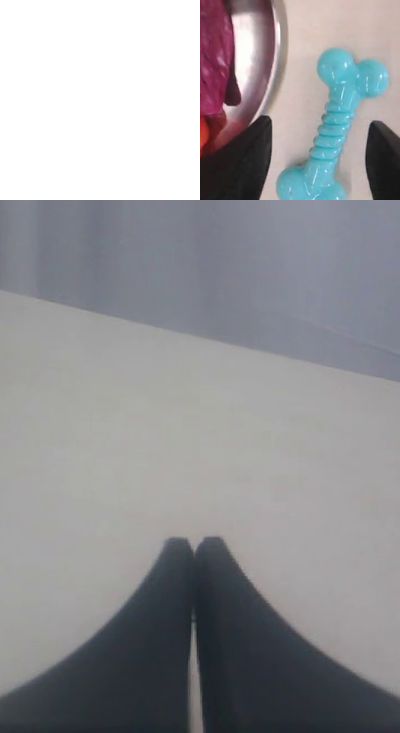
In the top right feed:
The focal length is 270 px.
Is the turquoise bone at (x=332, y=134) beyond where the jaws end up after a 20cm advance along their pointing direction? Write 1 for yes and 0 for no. 0
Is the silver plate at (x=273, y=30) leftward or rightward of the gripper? Left.
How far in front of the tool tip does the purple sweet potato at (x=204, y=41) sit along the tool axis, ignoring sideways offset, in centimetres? 11.2cm.
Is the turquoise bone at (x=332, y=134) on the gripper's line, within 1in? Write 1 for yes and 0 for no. 0
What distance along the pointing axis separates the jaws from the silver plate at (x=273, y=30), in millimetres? 141mm.
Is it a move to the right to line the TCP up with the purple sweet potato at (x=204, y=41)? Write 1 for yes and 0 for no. 0
